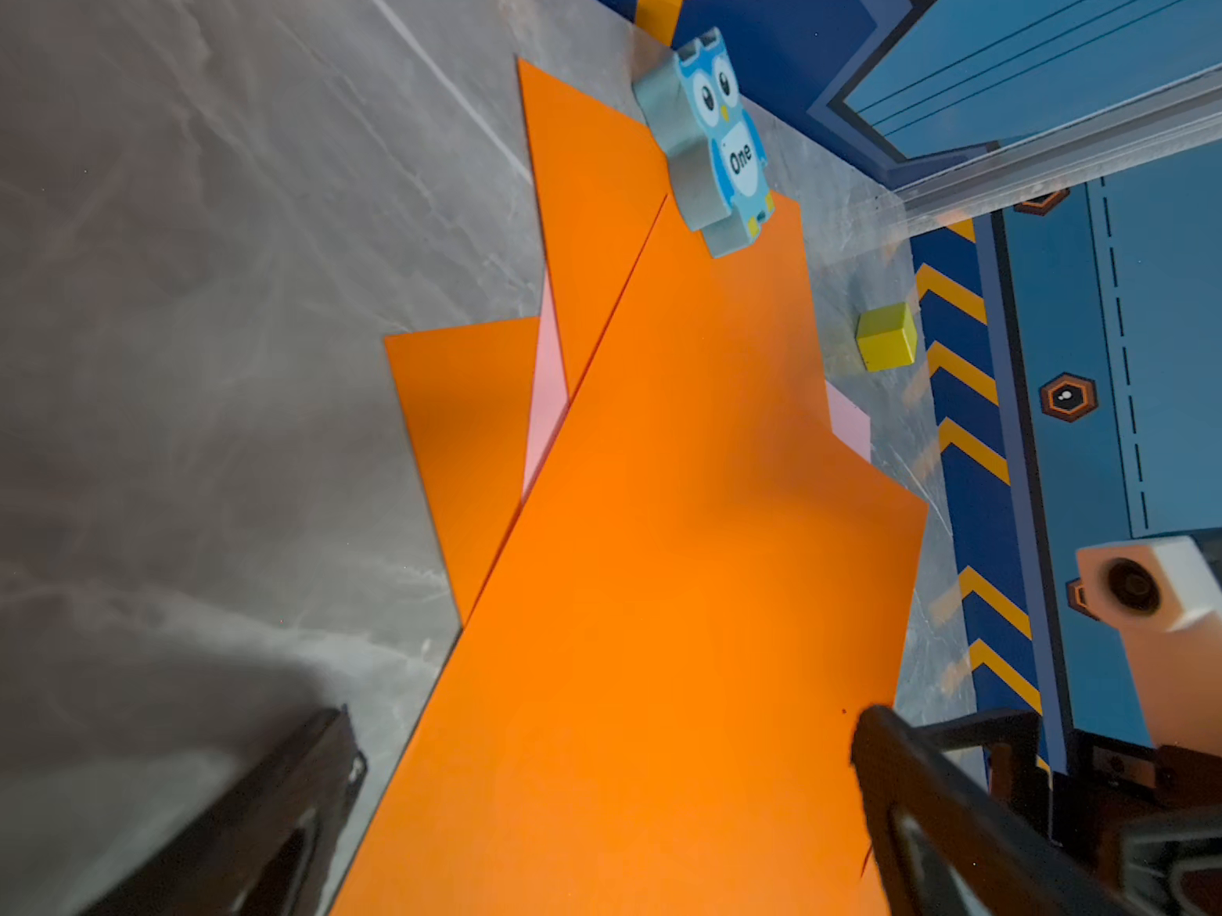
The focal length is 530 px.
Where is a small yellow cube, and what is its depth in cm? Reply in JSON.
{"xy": [885, 327], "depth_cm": 35.3}
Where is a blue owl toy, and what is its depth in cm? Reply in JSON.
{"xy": [688, 96], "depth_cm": 18.3}
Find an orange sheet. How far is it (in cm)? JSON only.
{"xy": [463, 373], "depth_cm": 12.5}
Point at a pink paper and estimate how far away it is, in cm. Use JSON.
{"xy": [547, 409], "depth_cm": 14.4}
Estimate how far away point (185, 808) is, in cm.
8.1
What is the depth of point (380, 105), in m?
0.115
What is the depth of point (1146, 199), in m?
0.479
